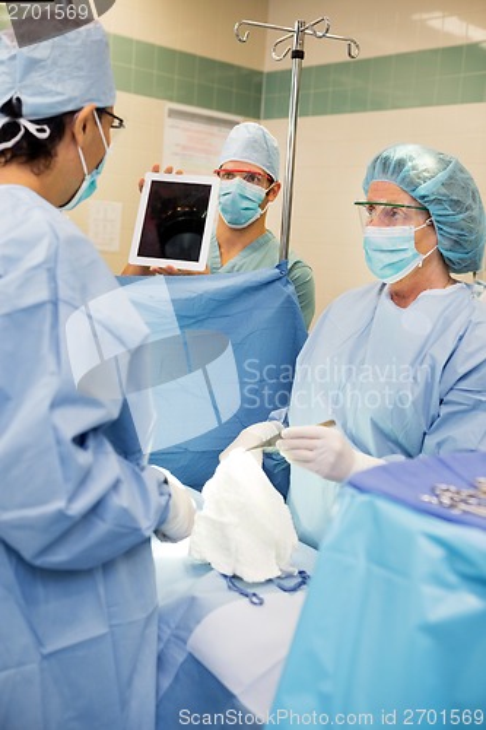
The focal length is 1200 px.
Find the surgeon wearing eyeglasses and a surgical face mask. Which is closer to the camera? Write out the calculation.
Surgeon wearing eyeglasses: at (248, 213), depth ≈ 313.3 cm
Surgical face mask: at (88, 175), depth ≈ 185.1 cm
Compare the depths: 185.1 < 313.3
Answer: surgical face mask
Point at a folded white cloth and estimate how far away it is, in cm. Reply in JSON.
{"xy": [244, 523], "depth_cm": 208.5}
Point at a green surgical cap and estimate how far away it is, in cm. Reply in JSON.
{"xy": [438, 199], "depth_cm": 229.7}
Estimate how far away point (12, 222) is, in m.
1.707
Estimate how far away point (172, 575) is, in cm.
214.3
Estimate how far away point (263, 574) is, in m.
2.077
